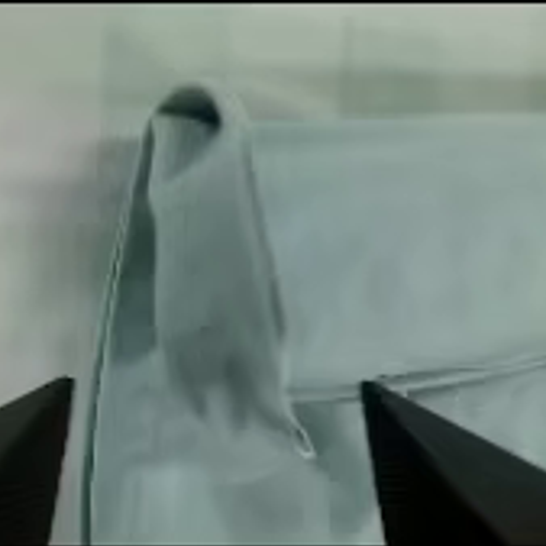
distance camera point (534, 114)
I'd say 11.4 inches.
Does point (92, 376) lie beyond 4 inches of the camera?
Yes.
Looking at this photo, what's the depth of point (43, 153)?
The depth is 8.6 inches.
